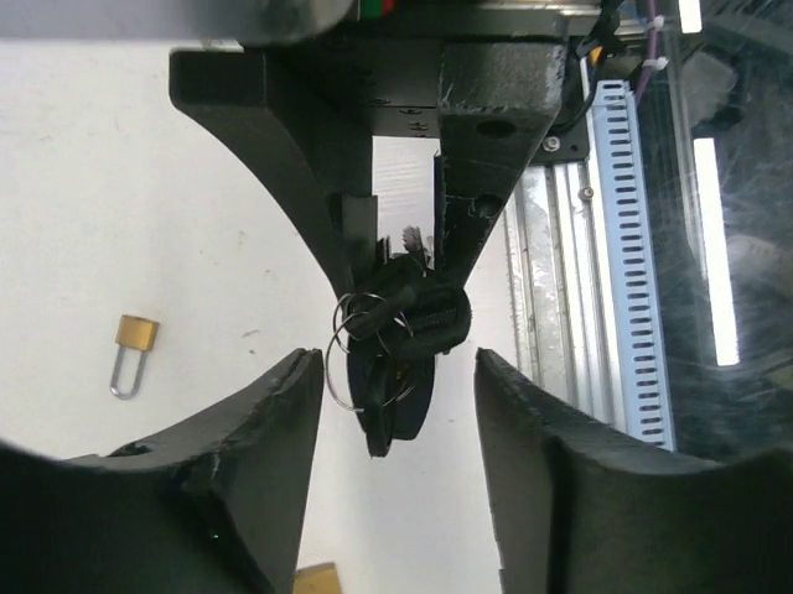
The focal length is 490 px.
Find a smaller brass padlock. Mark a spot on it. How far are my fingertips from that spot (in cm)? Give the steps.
Where the fingertips would meet: at (397, 360), depth ≈ 14.9 cm
Smaller brass padlock: at (136, 333), depth ≈ 42.2 cm
Ahead = object depth − fingertip depth = 42.2 − 14.9 = 27.3 cm
Right of the fingertips ≈ -22.8 cm
Down from the fingertips ≈ 1.0 cm
Straight-line distance = √(ahead² + right² + down²) = √(27.3² + (-22.8)² + 1.0²) = 35.6 cm
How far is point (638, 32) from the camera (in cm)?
44.0
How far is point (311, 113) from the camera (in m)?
0.118
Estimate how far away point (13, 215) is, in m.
0.441
